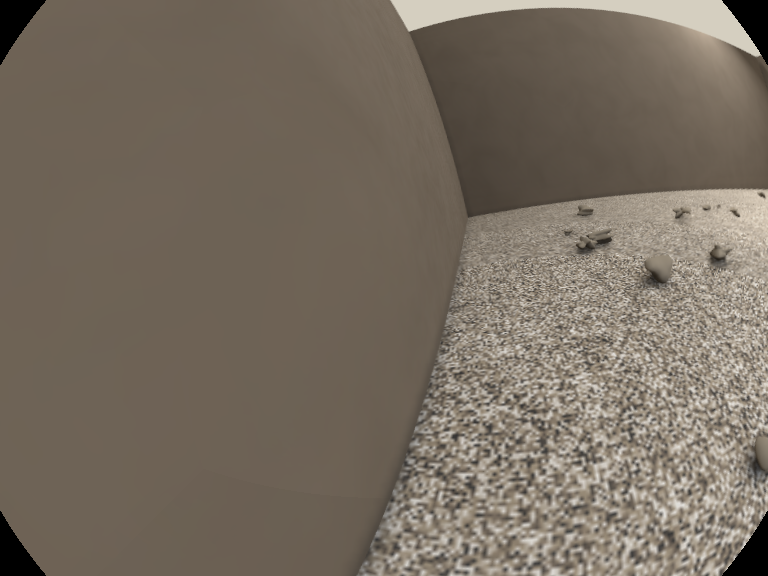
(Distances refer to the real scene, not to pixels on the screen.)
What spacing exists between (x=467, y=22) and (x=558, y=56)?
39.08 inches

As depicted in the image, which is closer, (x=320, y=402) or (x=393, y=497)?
(x=320, y=402)

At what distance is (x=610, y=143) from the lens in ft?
5.63

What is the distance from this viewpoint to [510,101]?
6.392 feet

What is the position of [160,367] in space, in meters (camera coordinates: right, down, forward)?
(-0.102, 0.036, 0.089)

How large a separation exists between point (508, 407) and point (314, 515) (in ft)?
1.04

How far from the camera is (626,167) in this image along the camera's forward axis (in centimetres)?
173.2

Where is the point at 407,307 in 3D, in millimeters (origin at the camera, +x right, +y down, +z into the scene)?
(36, 30, 412)

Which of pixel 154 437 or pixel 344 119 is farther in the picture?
pixel 344 119

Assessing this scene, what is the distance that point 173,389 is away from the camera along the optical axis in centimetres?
9.2

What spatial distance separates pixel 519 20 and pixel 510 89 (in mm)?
926

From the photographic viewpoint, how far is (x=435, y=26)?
5.924 ft

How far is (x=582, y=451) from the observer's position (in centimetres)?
22.6

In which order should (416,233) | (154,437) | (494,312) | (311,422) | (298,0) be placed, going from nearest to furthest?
(154,437) → (311,422) → (298,0) → (416,233) → (494,312)

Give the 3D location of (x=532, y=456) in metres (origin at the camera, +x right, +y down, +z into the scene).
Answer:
(0.188, 0.214, 0.256)

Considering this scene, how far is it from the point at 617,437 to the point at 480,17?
3375mm

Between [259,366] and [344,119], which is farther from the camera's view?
[344,119]

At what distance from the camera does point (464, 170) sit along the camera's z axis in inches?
93.84

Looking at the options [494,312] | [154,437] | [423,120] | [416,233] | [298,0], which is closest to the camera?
[154,437]

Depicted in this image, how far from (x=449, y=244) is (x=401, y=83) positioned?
1.986ft

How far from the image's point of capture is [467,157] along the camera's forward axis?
232.3 cm

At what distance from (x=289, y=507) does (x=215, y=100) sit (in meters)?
0.28

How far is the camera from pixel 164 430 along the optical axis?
0.08 m
